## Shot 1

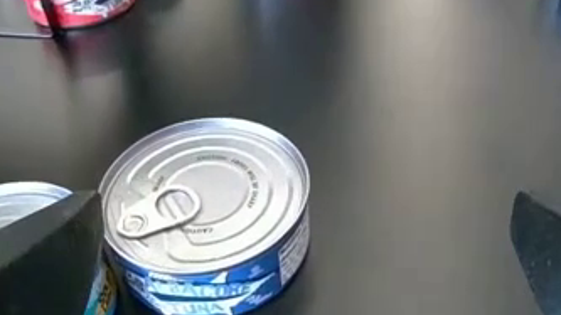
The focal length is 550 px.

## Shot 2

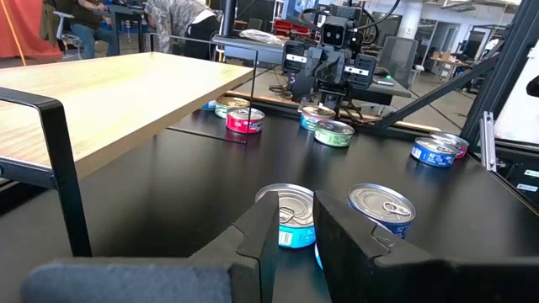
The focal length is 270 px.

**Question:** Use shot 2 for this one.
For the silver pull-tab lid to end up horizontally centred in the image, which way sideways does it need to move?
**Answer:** left

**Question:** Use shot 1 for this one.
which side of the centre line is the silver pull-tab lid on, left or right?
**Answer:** left

